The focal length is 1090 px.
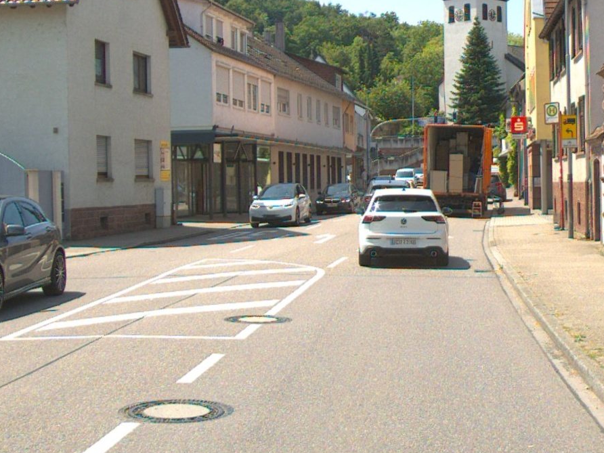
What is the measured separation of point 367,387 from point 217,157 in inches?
1582

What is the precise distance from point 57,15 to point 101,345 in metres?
24.3

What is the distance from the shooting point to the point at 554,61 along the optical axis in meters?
37.5

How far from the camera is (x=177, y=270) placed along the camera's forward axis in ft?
65.9

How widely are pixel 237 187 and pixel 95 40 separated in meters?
19.7

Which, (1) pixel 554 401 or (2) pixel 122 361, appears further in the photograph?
(2) pixel 122 361

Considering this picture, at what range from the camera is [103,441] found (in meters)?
6.73

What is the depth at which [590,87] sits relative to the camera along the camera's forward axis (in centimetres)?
2763

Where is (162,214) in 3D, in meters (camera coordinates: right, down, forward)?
(-5.05, -0.41, 40.44)

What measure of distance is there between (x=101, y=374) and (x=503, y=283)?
938 cm

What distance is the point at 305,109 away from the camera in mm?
64485

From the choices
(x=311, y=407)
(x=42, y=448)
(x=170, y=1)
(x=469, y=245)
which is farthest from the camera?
(x=170, y=1)

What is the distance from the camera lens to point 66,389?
27.9 feet

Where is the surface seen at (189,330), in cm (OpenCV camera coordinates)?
(-118, 105, 1182)

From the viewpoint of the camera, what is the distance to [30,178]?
3139 centimetres

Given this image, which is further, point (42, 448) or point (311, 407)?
point (311, 407)

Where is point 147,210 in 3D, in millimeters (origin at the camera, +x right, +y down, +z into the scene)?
(-5469, -527, 39548)

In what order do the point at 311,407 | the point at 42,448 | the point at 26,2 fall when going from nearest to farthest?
the point at 42,448 → the point at 311,407 → the point at 26,2

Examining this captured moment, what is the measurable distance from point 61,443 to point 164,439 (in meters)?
0.61

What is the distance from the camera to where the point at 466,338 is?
11186 millimetres

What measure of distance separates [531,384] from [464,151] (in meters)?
44.4

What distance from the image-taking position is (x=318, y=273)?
19131 millimetres
